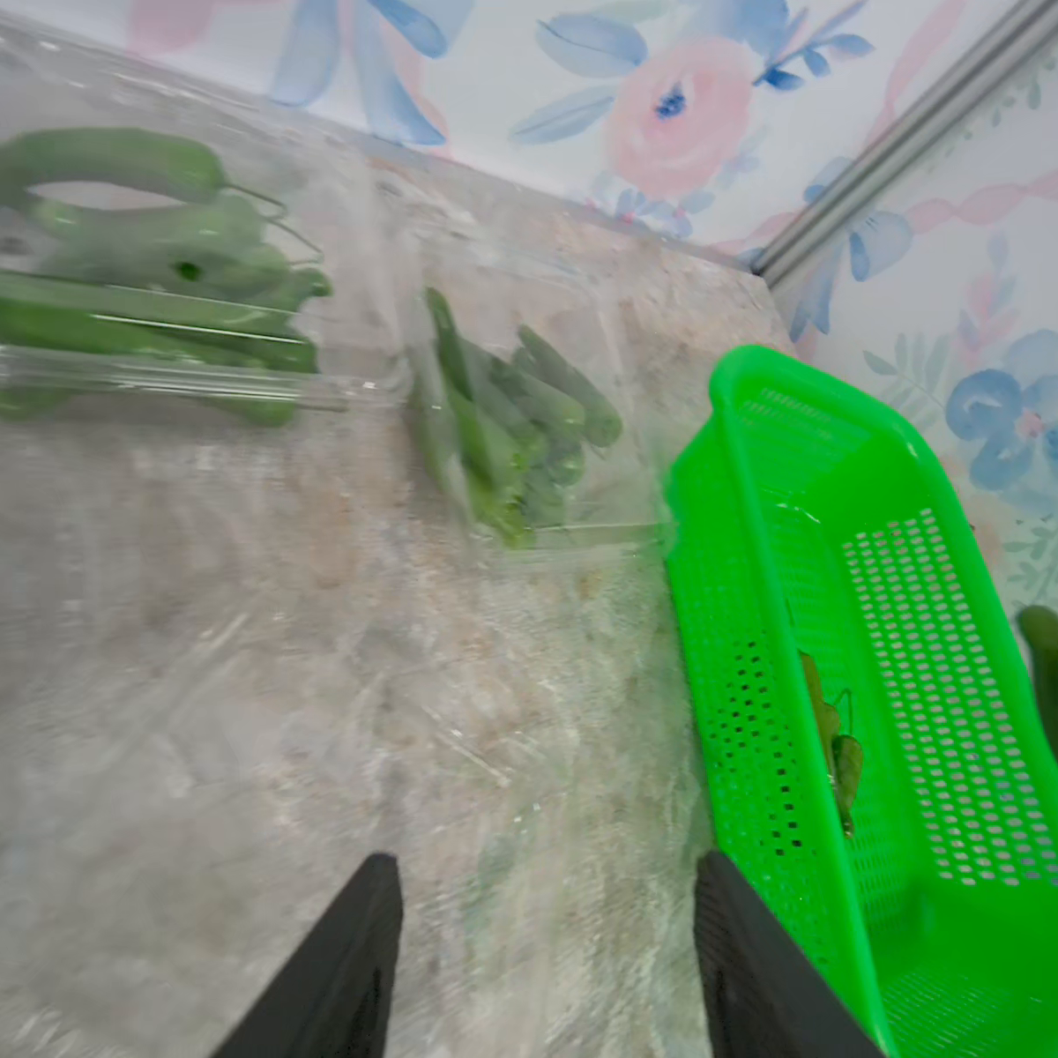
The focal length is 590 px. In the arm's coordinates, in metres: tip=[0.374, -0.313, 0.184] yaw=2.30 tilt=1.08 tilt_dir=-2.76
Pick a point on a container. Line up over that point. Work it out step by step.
Container: at (160, 248)
Going straight down, the gripper lands at: (307, 882)
Gap right in the image ≈ -0.105 m
Gap up in the image ≈ 0.202 m
Image right, in the arm's axes = (cos(yaw), sin(yaw)) = (cos(2.30), sin(2.30)) = (-0.666, 0.746)
Image up, in the arm's axes = (-sin(yaw), cos(yaw)) = (-0.746, -0.666)
Move = gap right × image right + gap up × image up = -0.105 × (-0.666, 0.746) + 0.202 × (-0.746, -0.666) = (-0.081, -0.213) m
New position = tip + move = (0.374, -0.313) + (-0.081, -0.213) = (0.293, -0.526) m
Distance to move = √((-0.081)² + (-0.213)²) = 0.228 m
Already lined up (within 0.02 m)? 0.228 ≥ 0.02, so no
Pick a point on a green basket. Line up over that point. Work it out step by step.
Green basket: at (947, 916)
Going straight down, the gripper lands at: (307, 882)
Gap right in the image ≈ 0.414 m
Gap up in the image ≈ -0.018 m
Image right, in the arm's axes = (cos(yaw), sin(yaw)) = (cos(2.30), sin(2.30)) = (-0.666, 0.746)
Image up, in the arm's axes = (-sin(yaw), cos(yaw)) = (-0.746, -0.666)
Move = gap right × image right + gap up × image up = 0.414 × (-0.666, 0.746) + (-0.018) × (-0.746, -0.666) = (-0.262, 0.321) m
New position = tip + move = (0.374, -0.313) + (-0.262, 0.321) = (0.112, 0.008) m
Distance to move = √((-0.262)² + 0.321²) = 0.414 m
Already lined up (within 0.02 m)? 0.414 ≥ 0.02, so no
